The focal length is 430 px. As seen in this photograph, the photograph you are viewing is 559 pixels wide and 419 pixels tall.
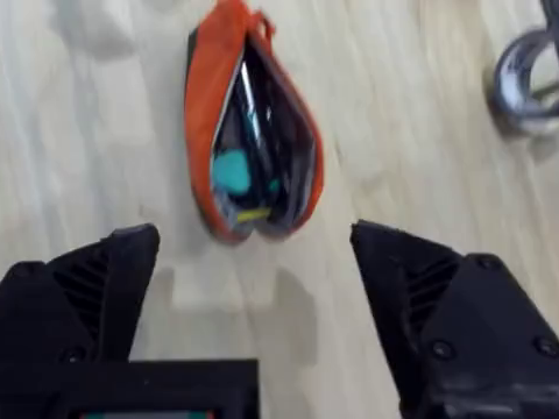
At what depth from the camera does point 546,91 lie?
1.654ft

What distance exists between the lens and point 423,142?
483mm

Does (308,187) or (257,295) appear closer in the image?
(308,187)

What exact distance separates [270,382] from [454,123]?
0.345m

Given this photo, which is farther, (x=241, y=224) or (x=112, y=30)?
(x=112, y=30)

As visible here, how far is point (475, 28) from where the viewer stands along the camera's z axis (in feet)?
1.713

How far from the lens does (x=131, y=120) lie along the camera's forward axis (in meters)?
0.403

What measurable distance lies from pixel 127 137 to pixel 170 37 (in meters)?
0.114

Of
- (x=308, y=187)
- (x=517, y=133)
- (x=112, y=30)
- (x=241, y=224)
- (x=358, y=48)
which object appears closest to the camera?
(x=308, y=187)

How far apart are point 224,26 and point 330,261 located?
24.5 centimetres

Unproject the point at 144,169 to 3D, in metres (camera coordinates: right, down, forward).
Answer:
(-0.129, -0.039, 0.401)

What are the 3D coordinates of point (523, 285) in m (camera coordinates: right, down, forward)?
(0.270, 0.085, 0.494)

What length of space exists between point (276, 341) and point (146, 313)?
0.127m

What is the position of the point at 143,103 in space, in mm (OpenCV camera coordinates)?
(-133, -105, 409)

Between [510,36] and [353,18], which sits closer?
[353,18]

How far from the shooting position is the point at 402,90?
1.590 feet

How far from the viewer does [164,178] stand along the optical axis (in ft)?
1.329

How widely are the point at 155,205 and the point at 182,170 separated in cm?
4.3

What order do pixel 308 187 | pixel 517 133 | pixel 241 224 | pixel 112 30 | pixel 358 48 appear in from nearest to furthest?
pixel 308 187, pixel 241 224, pixel 112 30, pixel 358 48, pixel 517 133

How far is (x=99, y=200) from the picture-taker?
0.387 m

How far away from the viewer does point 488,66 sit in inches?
20.43

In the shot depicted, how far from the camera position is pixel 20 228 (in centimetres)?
36.7

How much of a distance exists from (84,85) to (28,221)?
138 millimetres
